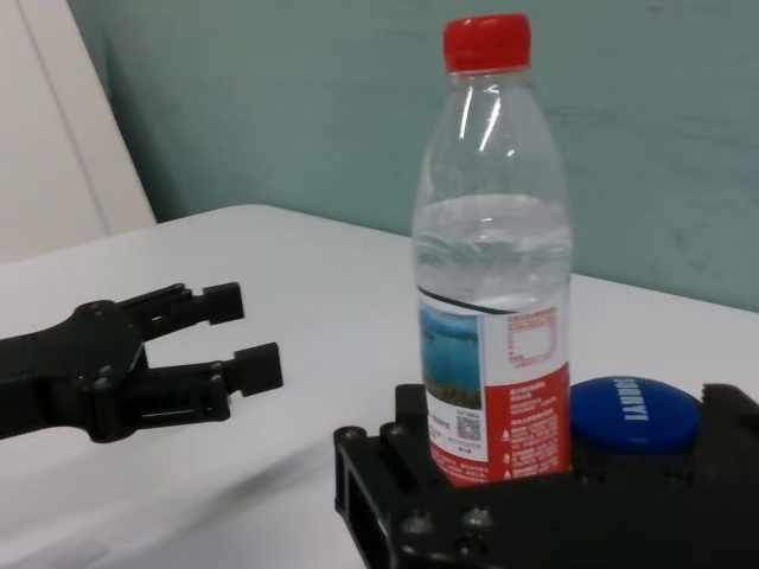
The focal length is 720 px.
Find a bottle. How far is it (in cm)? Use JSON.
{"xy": [491, 218], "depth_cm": 26.6}
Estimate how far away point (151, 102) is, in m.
1.158
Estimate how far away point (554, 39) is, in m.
0.594
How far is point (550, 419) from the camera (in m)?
0.296
